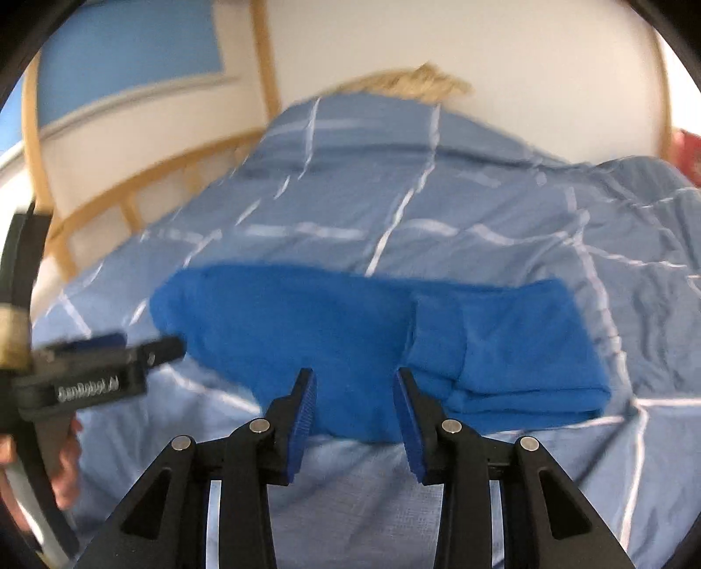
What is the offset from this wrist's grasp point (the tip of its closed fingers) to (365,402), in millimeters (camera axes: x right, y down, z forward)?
(6, 33, 48)

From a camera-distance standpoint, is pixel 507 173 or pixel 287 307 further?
pixel 507 173

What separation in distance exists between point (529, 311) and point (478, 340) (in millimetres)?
67

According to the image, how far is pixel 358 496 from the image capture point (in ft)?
0.44

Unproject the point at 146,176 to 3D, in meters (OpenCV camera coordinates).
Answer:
(-0.666, -0.400, 0.602)

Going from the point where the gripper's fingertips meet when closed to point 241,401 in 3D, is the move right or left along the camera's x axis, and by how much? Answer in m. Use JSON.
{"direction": "left", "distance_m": 0.094}

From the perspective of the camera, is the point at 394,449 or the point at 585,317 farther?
the point at 585,317

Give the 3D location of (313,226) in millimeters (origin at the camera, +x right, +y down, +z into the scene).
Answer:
(-62, -114, 397)

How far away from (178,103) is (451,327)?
1.21 metres

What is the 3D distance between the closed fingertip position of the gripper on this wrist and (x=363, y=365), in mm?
78

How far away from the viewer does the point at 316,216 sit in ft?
1.37

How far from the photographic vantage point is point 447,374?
0.544 ft

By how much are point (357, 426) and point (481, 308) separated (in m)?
0.14

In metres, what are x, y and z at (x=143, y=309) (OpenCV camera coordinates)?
(-0.327, 0.012, 0.326)

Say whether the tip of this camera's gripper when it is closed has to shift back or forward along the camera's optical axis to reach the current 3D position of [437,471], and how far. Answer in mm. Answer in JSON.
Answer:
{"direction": "back", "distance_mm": 68}

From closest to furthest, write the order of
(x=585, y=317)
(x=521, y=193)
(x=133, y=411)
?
(x=133, y=411) < (x=585, y=317) < (x=521, y=193)

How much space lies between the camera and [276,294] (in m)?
0.28

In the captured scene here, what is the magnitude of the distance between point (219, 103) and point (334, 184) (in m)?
0.90

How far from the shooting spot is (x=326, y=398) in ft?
0.59

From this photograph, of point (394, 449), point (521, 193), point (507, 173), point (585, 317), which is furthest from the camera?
point (507, 173)

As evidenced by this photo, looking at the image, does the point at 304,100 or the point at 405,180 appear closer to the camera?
the point at 405,180

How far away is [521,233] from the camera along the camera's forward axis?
1.091 feet

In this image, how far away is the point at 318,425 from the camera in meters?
0.17

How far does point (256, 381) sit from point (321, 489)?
9.5 cm

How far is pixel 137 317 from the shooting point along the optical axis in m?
0.31

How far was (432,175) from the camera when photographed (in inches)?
19.87

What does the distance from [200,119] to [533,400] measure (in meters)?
1.30
